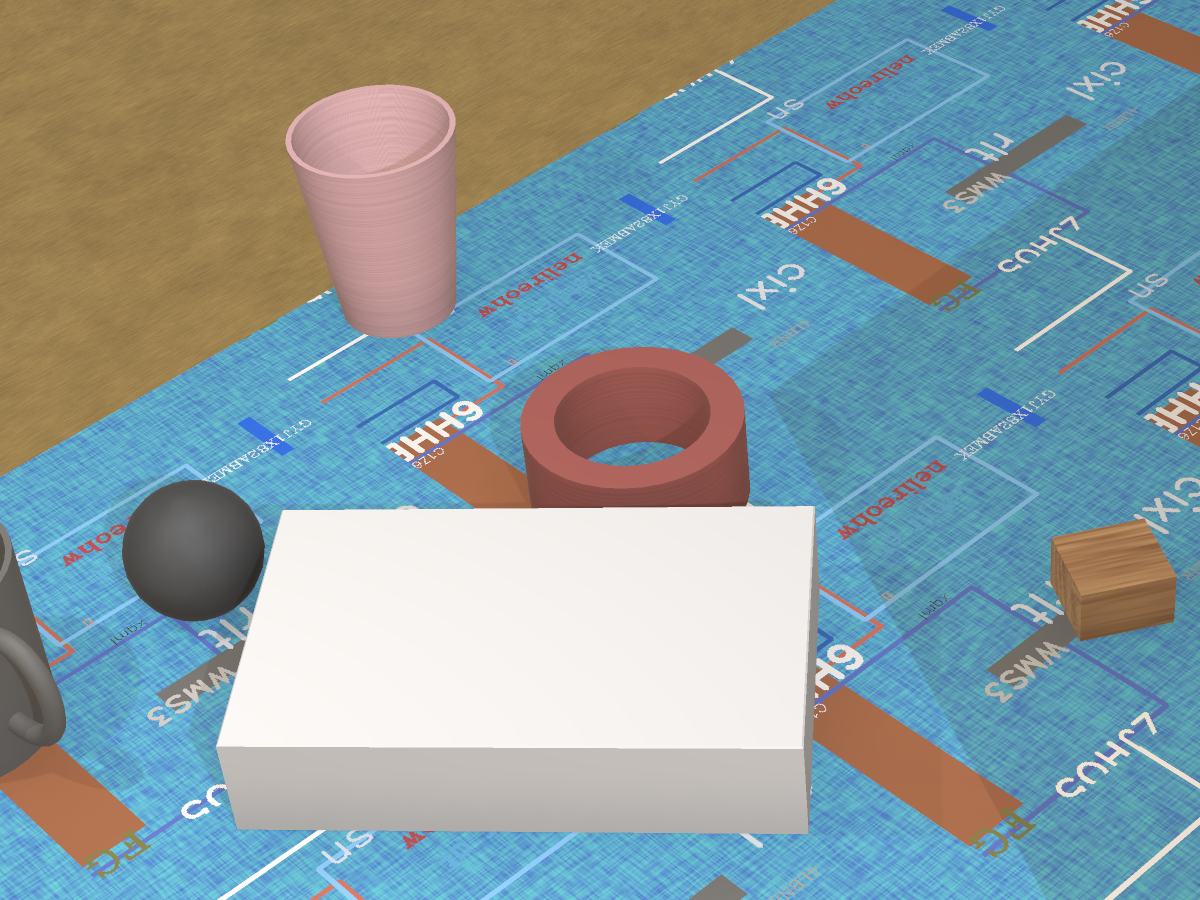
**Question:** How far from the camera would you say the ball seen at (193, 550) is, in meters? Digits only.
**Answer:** 1.2

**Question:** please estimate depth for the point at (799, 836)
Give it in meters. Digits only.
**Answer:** 1.1

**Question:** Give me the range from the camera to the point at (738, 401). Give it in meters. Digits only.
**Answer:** 1.3

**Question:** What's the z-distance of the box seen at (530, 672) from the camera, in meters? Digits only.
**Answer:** 1.1

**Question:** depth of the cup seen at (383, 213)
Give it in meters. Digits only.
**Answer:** 1.4

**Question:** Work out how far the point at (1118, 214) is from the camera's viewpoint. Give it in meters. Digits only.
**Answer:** 1.5

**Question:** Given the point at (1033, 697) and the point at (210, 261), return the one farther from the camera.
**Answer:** point at (210, 261)

